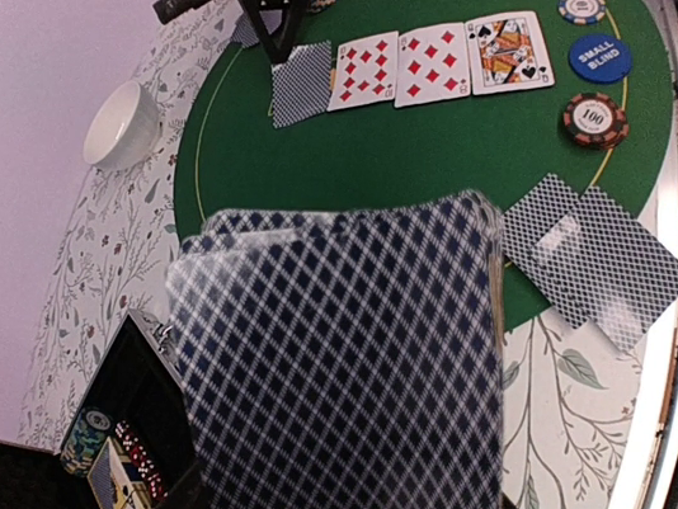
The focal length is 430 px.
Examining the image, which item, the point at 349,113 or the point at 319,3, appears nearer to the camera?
the point at 349,113

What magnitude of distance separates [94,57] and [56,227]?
10.77 inches

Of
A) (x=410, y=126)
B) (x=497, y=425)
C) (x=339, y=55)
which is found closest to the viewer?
(x=497, y=425)

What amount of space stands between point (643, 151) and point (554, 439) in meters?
0.185

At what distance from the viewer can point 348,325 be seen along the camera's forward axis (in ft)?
0.218

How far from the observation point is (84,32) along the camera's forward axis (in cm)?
53.4

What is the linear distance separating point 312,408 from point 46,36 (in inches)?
27.23

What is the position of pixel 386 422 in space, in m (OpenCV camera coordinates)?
(0.007, 0.026, 0.064)

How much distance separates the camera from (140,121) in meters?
0.438

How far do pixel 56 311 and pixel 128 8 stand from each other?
50.2 cm

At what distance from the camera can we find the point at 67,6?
19.60 inches

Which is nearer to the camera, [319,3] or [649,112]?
[649,112]

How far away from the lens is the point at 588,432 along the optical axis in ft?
0.656

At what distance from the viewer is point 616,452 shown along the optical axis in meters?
0.188

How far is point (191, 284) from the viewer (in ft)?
0.231

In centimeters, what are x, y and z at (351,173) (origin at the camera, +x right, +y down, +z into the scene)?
(0.9, -6.3, 33.1)

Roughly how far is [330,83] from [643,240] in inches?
11.28

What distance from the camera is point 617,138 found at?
9.03 inches

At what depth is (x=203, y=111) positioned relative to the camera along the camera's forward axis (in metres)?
0.464

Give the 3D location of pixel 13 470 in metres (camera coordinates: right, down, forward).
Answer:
(-0.322, 0.215, 0.308)

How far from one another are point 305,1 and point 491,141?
21.4cm

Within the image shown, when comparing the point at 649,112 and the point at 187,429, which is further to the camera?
the point at 187,429

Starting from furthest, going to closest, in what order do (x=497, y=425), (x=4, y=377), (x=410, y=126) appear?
(x=4, y=377) → (x=410, y=126) → (x=497, y=425)
